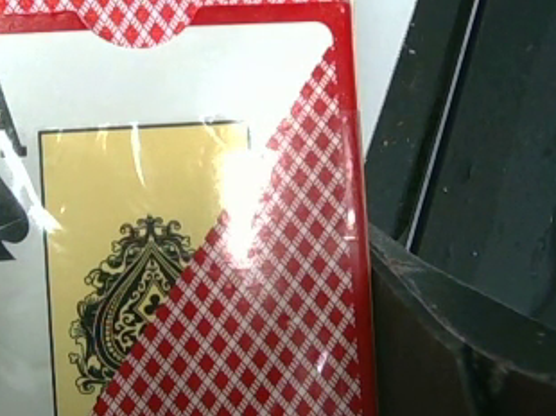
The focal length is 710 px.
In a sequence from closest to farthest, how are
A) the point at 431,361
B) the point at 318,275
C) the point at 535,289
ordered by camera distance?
the point at 431,361
the point at 318,275
the point at 535,289

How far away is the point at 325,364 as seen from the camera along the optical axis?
0.106 metres

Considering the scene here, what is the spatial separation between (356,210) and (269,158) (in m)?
0.015

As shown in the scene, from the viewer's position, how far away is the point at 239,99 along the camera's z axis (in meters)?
0.103

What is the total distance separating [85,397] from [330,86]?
57mm

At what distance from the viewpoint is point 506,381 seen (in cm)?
6.7

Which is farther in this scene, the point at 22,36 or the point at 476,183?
the point at 476,183

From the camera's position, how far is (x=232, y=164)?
0.337 feet

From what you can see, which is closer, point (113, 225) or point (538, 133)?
point (113, 225)

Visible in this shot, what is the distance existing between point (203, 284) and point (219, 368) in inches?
0.48

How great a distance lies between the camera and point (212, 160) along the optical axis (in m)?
0.102

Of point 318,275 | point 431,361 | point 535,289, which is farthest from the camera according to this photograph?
point 535,289

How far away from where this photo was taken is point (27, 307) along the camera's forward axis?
0.098 metres

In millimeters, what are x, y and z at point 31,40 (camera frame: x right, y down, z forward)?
(-35, -24, 97)

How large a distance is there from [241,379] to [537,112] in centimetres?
32.7

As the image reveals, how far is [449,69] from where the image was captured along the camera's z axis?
389 millimetres

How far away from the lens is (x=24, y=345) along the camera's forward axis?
0.098m

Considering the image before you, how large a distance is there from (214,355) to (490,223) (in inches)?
11.84

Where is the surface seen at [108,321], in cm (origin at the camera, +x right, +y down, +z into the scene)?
(-2.4, 1.6, 10.0)

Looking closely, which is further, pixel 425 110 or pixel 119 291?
pixel 425 110

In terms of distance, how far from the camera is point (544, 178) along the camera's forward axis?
38.5 cm

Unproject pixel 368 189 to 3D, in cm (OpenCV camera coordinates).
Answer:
(4.6, -1.0, 37.6)
